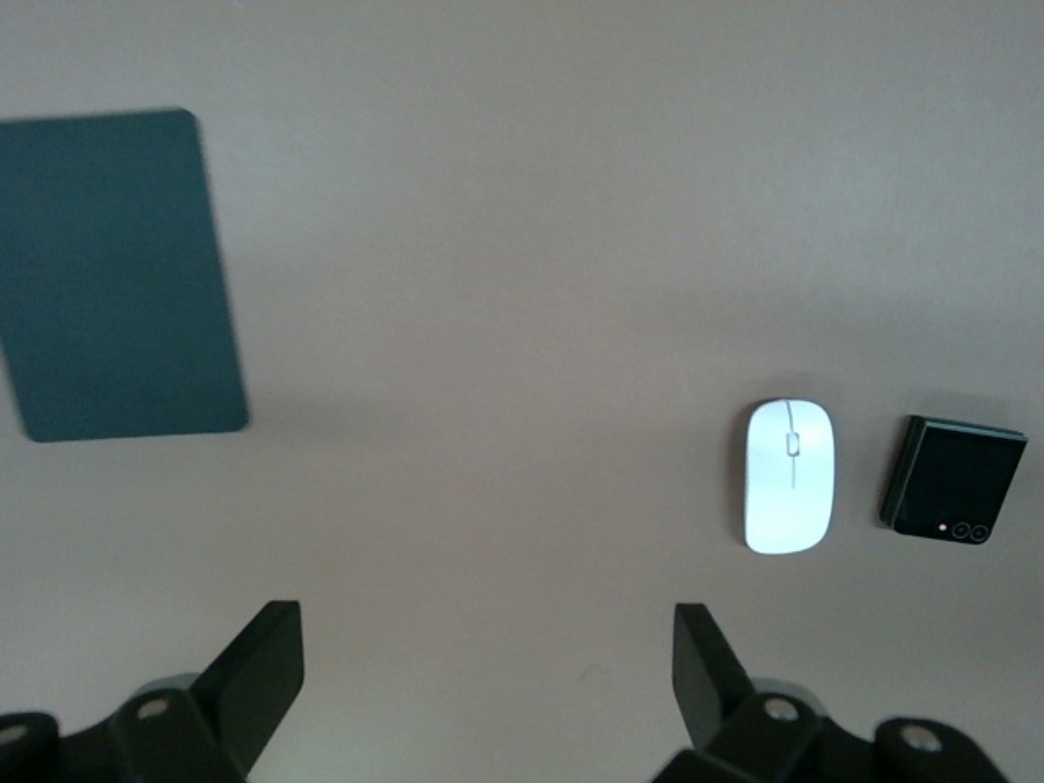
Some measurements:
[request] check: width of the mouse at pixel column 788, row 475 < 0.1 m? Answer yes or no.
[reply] yes
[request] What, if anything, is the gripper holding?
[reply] The gripper isn't holding anything; its jaws are open and empty.
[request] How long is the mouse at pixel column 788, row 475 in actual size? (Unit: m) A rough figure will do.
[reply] 0.11 m, roughly.
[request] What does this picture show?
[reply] A white computer mouse, a small black folded phone and a dark teal mat lie on a plain pale surface, with the black jaws of an open gripper at the bottom edge.
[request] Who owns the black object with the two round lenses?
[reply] The photo can't show who owns it.
